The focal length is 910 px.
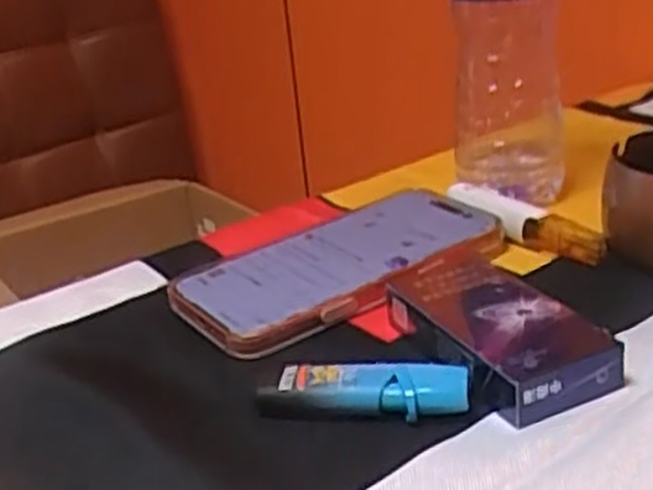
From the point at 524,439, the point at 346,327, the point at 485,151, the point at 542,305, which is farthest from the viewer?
the point at 485,151

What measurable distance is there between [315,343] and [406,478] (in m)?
0.11

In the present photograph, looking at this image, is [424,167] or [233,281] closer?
[233,281]

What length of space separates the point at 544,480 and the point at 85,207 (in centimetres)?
92.5

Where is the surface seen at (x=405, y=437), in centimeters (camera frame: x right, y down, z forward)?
(2.9, 7.1, 33.7)

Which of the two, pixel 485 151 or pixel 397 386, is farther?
pixel 485 151

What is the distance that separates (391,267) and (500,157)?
14.5cm

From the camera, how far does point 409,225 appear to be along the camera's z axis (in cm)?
49.0

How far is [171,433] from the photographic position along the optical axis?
36.7 cm

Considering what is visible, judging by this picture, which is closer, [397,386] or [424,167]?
[397,386]

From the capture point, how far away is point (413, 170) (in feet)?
1.97

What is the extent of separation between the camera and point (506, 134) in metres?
0.55

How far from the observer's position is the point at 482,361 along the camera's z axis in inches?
13.90

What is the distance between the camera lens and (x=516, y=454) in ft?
1.06

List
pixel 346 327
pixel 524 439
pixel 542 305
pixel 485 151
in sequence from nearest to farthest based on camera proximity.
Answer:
pixel 524 439 → pixel 542 305 → pixel 346 327 → pixel 485 151

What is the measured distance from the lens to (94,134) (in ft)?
4.34

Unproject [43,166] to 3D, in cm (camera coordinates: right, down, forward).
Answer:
(-38.0, -10.6, 123.4)

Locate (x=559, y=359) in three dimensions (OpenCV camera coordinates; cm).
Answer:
(8.8, 4.3, 34.4)

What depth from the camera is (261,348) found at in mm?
405

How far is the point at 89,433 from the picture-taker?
368mm

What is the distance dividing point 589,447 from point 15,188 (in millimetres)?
1000

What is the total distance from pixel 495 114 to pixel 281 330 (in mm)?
210

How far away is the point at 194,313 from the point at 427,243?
123 mm
